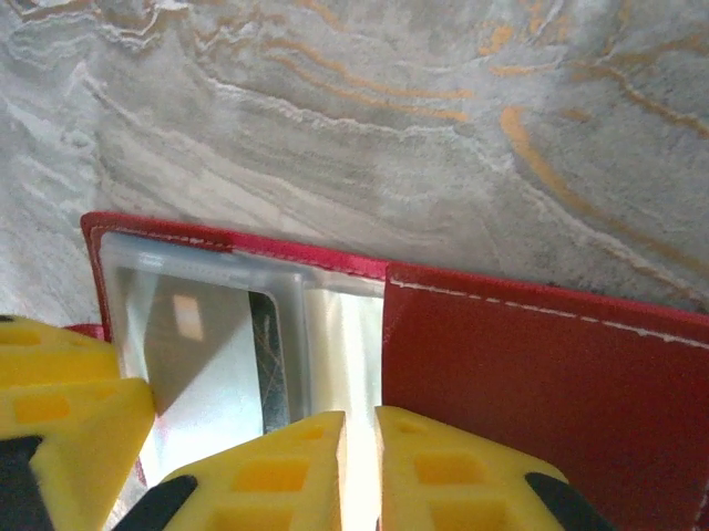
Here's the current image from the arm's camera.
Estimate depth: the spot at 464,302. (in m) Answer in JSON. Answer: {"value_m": 0.078}
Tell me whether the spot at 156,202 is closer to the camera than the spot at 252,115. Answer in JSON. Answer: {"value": false}
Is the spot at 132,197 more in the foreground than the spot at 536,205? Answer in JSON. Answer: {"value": false}
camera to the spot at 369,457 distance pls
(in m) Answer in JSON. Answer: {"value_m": 0.100}
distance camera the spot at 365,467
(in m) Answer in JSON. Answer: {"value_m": 0.102}
